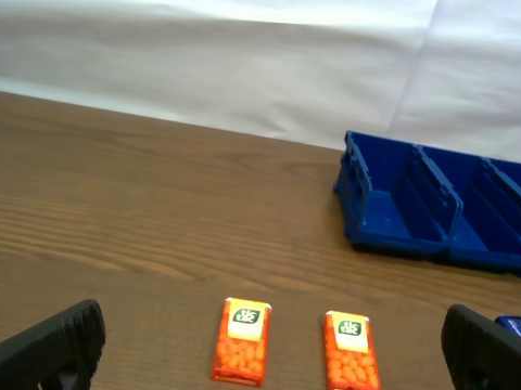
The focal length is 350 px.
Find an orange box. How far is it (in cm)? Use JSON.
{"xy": [243, 335], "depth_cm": 26.7}
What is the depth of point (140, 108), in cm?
59.8
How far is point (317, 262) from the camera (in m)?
0.37
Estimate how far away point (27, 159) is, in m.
0.43
